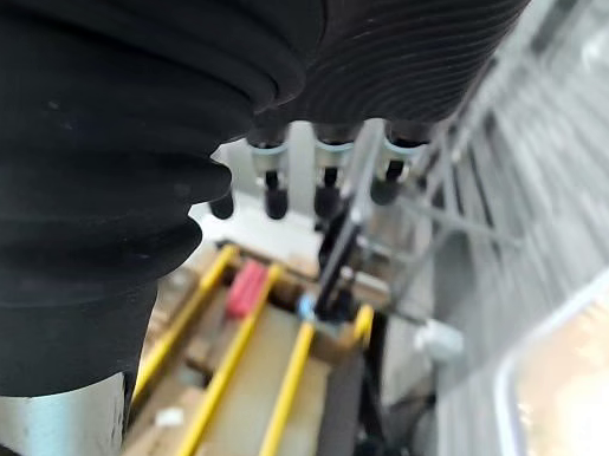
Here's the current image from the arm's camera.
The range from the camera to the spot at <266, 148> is 130 millimetres.
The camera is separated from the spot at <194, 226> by 70 millimetres.
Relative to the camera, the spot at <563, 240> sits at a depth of 1211 millimetres.
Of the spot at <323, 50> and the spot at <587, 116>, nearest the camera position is the spot at <323, 50>.
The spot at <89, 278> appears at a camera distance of 51 millimetres.
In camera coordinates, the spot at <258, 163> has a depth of 140 millimetres.
